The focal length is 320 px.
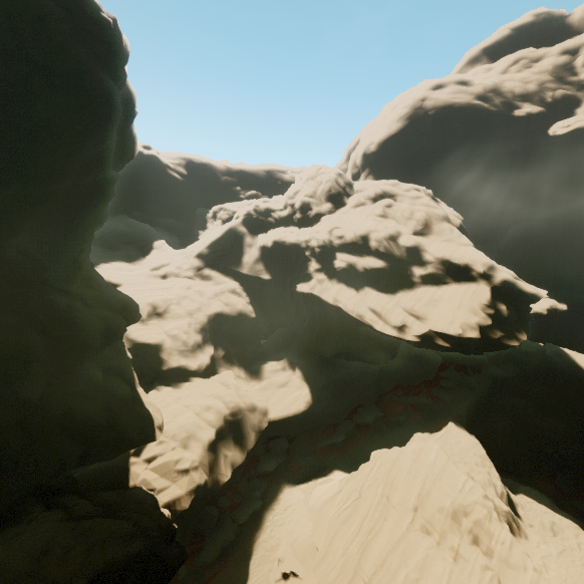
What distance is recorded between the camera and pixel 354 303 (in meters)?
30.3

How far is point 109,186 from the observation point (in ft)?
59.8

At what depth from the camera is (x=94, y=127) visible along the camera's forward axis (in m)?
16.0

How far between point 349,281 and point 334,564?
75.3 ft

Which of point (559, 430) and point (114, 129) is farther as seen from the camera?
point (559, 430)

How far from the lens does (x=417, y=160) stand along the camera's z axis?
74.2 metres

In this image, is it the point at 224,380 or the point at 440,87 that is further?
the point at 440,87

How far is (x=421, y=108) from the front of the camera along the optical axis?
7194 cm

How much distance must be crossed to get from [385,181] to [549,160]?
1726 inches

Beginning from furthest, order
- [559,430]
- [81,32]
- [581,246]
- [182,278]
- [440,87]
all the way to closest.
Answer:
[440,87] > [581,246] > [182,278] > [559,430] > [81,32]

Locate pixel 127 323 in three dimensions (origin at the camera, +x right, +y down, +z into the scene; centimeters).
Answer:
(-954, 183, 1895)

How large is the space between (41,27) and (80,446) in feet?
60.9

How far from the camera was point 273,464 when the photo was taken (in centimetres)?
2684

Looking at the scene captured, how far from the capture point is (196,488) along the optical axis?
19.8 metres

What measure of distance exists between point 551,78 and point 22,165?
9683 centimetres

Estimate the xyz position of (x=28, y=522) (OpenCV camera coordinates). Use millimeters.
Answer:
(-9112, 7973, 11366)

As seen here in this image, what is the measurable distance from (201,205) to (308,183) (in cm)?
2579

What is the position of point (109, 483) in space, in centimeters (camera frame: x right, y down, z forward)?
(-1042, 1095, 1869)

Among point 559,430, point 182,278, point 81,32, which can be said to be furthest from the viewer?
point 182,278

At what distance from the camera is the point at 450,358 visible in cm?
5017

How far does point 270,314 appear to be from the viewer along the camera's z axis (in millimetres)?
40207

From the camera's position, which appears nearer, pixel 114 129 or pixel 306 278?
pixel 114 129

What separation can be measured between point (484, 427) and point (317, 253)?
80.2ft
